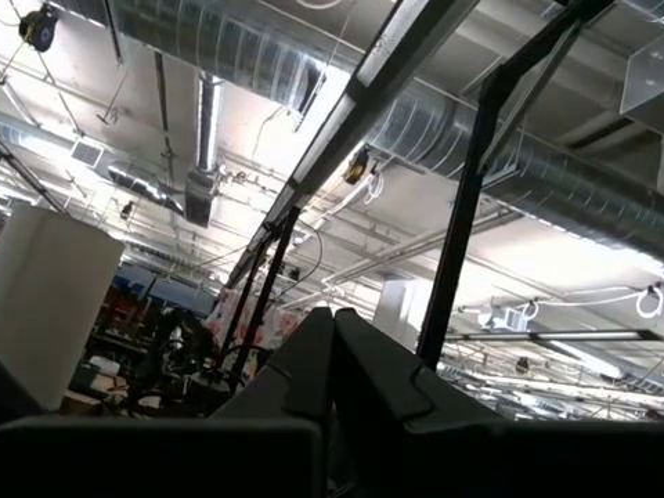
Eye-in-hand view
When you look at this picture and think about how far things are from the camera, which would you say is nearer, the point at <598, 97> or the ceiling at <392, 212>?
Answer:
The point at <598, 97>
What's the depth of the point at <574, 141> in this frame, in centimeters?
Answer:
303.0 cm
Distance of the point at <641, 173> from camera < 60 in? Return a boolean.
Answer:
False
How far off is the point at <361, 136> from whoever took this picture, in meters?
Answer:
2.334 m
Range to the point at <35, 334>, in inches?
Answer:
21.1 in
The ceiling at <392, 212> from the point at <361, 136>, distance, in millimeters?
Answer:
2605 mm
